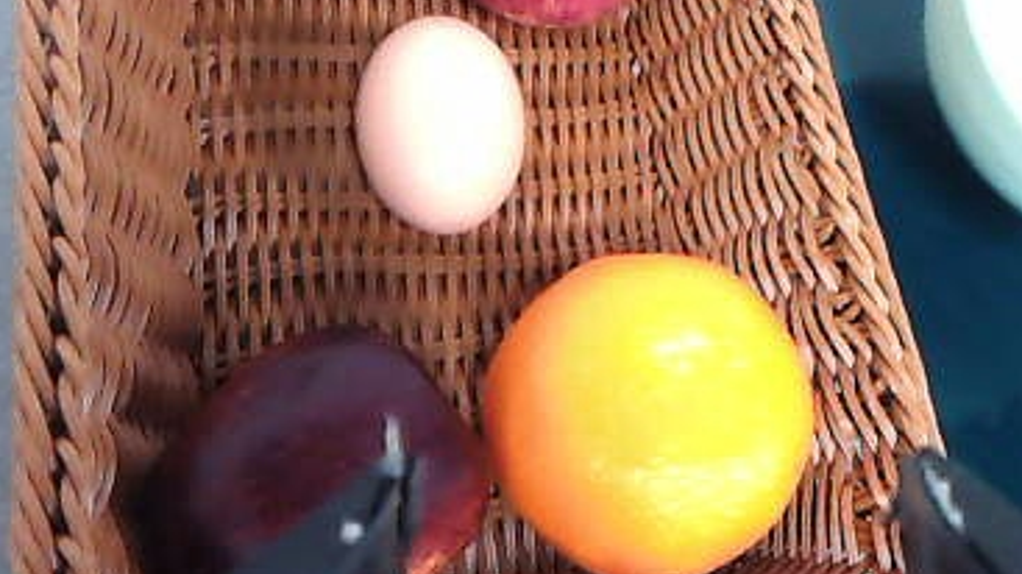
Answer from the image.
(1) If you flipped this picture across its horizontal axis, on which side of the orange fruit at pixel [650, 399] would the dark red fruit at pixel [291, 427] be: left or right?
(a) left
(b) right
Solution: a
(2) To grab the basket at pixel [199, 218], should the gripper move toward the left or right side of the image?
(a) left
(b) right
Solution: a
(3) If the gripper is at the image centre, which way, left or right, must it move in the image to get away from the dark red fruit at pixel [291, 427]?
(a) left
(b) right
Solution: b
